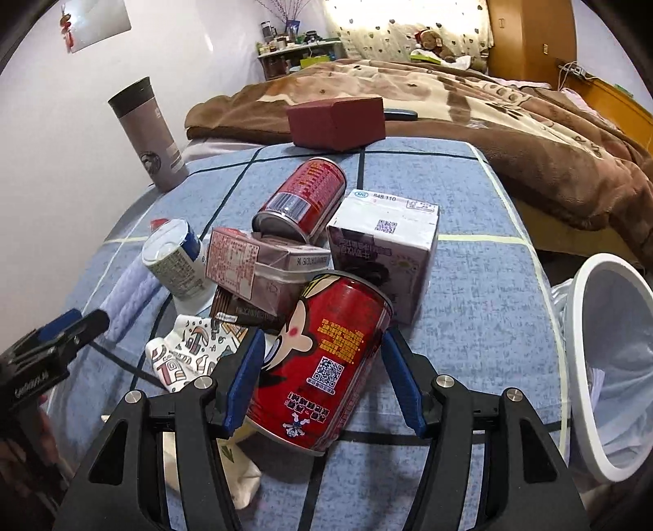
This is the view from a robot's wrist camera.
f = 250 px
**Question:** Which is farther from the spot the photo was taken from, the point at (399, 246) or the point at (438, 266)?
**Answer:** The point at (438, 266) is the farther one.

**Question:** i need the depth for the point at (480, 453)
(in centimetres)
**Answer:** It's roughly 9.2 centimetres from the lens.

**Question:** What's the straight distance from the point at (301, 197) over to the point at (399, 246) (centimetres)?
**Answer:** Just about 9.6 centimetres.

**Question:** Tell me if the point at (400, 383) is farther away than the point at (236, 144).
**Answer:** no

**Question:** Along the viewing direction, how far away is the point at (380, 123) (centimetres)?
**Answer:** Looks like 30.3 centimetres.

